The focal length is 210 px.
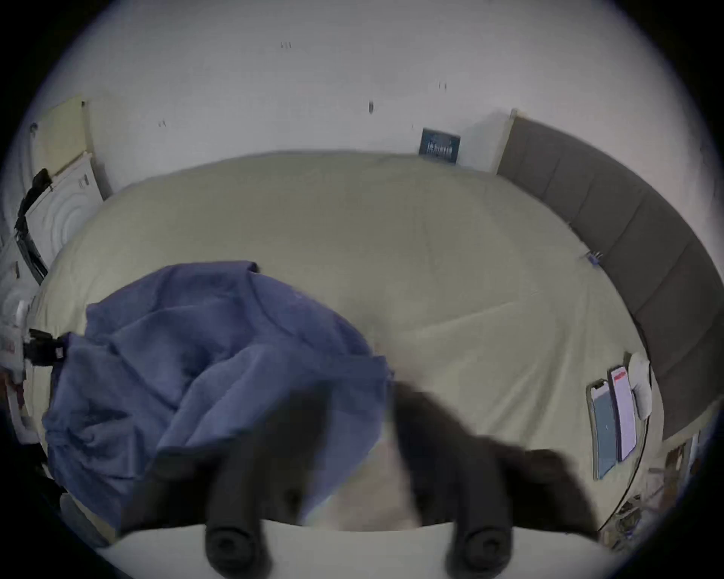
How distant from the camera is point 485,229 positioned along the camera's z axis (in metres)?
0.342

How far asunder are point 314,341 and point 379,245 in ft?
0.581

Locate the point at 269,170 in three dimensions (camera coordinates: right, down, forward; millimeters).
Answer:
(-258, -335, 504)

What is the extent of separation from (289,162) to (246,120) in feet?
1.255

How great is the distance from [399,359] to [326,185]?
15.18 inches

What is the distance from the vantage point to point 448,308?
8.82 inches

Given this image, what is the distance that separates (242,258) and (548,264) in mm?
502

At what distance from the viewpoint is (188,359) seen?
0.129 meters

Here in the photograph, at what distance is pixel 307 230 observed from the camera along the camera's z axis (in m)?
0.301

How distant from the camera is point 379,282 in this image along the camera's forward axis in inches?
9.55

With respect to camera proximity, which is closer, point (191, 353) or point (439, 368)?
point (191, 353)

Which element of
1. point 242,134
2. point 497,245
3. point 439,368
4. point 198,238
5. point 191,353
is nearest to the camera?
point 191,353

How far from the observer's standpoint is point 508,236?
13.19 inches

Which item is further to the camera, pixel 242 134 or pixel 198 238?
pixel 242 134

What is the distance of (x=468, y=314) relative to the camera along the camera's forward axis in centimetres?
22.0

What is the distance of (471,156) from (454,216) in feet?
2.266

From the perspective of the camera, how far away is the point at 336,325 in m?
0.154

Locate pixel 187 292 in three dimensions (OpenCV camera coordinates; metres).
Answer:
(-0.171, 0.003, 0.164)

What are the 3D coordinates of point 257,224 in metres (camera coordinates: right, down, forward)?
(-0.167, -0.106, 0.307)

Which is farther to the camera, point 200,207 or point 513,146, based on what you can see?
point 513,146

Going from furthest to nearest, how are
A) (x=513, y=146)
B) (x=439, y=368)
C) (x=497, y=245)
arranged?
(x=513, y=146)
(x=497, y=245)
(x=439, y=368)

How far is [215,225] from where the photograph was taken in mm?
304

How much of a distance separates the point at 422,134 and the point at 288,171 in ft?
1.939
